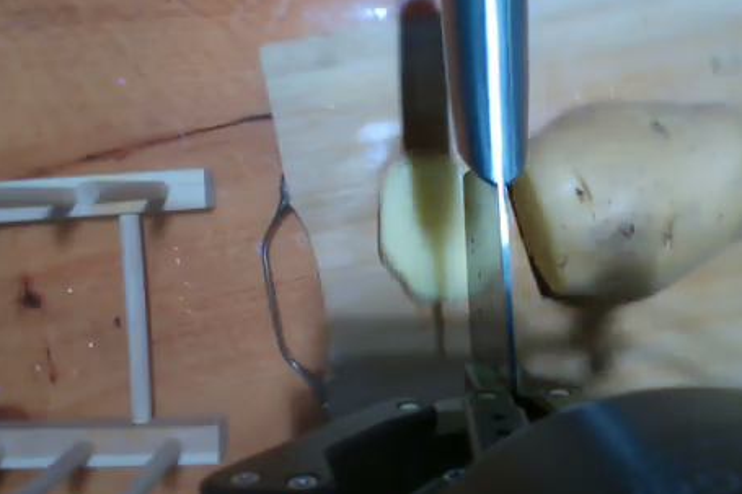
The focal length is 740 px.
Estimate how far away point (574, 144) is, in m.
0.30
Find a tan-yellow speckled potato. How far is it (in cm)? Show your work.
Position in the image: (648, 186)
Endpoints: (648, 103), (648, 294)
Span in pixels = 294 - 103 = 191 px
True span ≈ 8.0 cm
Distance from the camera = focal length * true span / span in pixels = 740 * 8.0 / 191 = 31.0 cm
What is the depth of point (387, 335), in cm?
35.5
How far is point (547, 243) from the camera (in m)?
0.31
